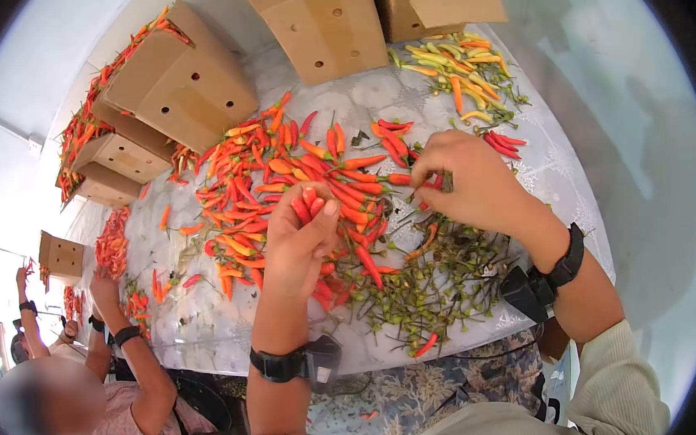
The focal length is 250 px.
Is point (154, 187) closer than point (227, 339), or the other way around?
point (227, 339)

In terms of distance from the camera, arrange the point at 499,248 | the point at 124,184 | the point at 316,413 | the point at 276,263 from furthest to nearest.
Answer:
the point at 316,413 > the point at 124,184 > the point at 499,248 > the point at 276,263

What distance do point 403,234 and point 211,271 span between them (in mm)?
295

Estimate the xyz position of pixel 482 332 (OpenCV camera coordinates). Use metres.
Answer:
(0.154, 0.126, 0.234)

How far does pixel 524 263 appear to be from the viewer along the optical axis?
0.24 meters

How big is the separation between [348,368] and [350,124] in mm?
330

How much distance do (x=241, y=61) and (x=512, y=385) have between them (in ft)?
2.88

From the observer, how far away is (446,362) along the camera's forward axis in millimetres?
384

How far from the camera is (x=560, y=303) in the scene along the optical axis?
7.27 inches

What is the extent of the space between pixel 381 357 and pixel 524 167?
0.30m

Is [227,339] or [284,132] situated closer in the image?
[227,339]

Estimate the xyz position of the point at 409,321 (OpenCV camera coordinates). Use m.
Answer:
(0.068, 0.113, 0.253)

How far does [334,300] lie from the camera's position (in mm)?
285

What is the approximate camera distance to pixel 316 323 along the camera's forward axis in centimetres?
28.6

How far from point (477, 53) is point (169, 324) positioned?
73.0 cm

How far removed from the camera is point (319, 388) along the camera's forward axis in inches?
34.86

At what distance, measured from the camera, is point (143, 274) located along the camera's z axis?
1.349ft

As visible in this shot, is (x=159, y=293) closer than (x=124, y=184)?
Yes

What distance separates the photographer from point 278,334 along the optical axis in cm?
22.8

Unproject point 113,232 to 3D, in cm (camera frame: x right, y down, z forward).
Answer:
(-66.2, 2.8, 48.2)

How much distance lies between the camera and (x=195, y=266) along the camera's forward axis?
367mm

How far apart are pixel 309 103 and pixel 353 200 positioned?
20.4 centimetres

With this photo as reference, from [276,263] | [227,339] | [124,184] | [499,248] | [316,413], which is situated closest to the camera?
[276,263]
